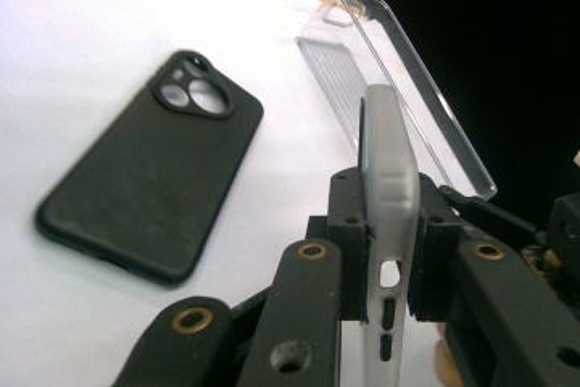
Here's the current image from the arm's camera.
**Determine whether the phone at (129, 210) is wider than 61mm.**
yes

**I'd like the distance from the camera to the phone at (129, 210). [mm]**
184

